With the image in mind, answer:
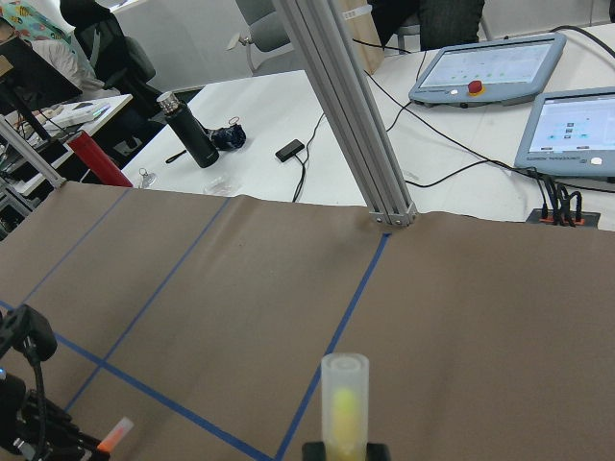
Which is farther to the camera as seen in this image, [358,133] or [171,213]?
[171,213]

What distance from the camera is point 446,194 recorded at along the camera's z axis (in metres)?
0.837

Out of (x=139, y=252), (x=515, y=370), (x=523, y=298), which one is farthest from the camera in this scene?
(x=139, y=252)

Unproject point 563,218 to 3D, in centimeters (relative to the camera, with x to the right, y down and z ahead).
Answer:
(36.9, -1.5, 63.9)

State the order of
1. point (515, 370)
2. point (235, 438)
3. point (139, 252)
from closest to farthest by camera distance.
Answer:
point (515, 370)
point (235, 438)
point (139, 252)

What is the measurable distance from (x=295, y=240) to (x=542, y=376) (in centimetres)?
42.4

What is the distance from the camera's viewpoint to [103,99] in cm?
231.6

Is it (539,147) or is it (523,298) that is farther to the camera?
(539,147)

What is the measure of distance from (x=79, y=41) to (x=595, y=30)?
295.5cm

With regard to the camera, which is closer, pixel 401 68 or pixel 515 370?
pixel 515 370

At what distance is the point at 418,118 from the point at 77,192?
1007 mm

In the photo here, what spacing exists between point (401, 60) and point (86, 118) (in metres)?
1.637

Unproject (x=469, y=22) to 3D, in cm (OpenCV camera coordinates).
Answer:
(44.8, -57.2, 122.6)

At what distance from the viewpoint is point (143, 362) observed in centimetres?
71.6

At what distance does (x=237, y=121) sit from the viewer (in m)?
1.447

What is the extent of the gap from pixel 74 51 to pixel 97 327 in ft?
8.395

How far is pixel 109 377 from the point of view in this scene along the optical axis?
28.58 inches

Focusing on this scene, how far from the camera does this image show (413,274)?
608mm

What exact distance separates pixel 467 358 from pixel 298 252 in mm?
326

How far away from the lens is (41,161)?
1342 millimetres

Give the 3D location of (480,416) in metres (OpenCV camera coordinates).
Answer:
(0.178, 0.192, 0.454)

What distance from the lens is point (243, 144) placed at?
1317 mm

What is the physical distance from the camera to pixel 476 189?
81.2 centimetres
